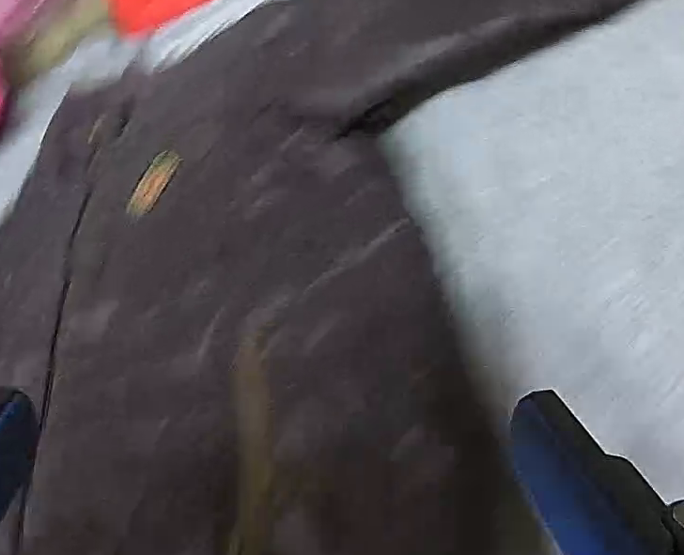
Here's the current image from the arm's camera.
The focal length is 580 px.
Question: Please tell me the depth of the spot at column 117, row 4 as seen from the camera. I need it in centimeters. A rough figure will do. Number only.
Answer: 72

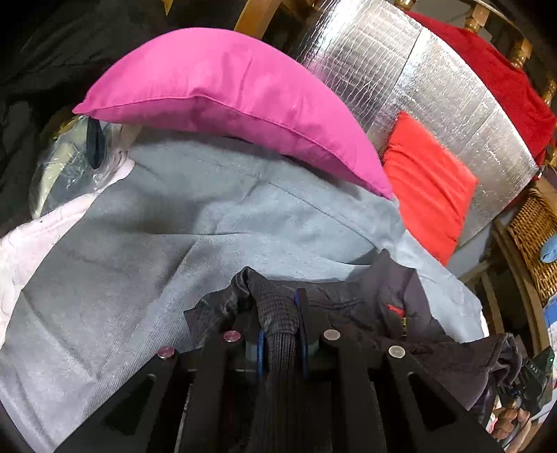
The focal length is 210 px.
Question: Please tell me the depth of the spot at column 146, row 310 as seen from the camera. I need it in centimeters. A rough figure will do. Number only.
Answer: 16

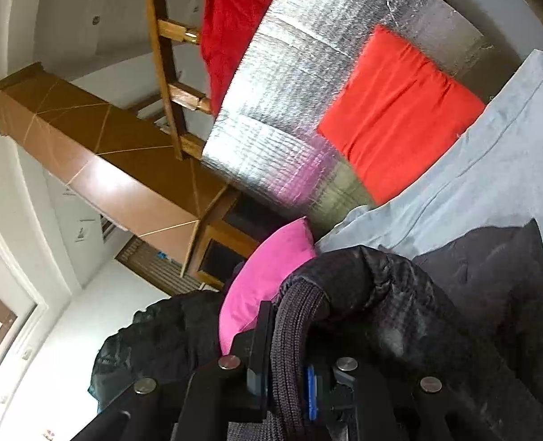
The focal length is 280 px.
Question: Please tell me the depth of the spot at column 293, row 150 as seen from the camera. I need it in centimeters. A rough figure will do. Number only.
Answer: 91

